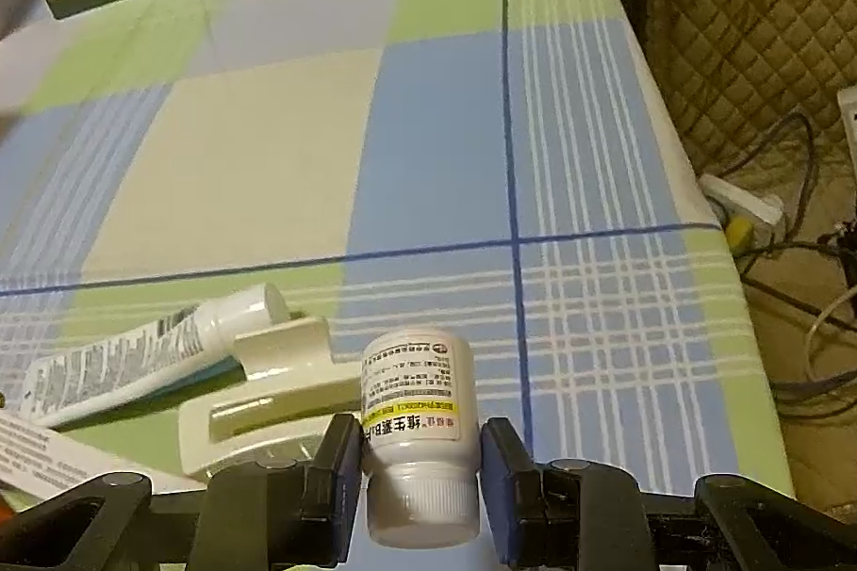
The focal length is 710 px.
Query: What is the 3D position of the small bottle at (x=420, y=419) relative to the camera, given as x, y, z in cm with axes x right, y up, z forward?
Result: (-0.1, -2.8, 12.3)
